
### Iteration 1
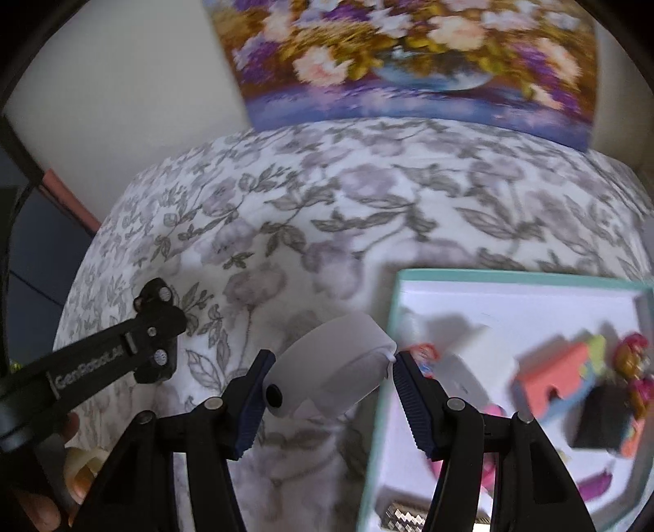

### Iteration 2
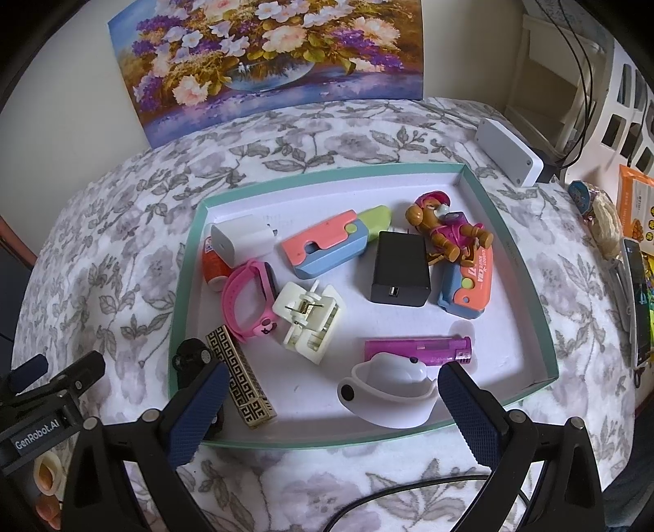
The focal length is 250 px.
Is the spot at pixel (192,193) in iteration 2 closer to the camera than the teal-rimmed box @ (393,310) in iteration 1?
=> no
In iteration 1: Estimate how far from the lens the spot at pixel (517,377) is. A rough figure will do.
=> 13 centimetres
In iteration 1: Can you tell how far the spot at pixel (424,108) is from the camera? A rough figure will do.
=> 28 centimetres
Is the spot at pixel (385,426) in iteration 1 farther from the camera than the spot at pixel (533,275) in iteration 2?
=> no
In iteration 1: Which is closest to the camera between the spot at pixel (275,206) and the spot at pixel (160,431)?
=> the spot at pixel (160,431)
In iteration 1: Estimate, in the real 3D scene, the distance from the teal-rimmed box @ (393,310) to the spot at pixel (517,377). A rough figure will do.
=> 11 centimetres
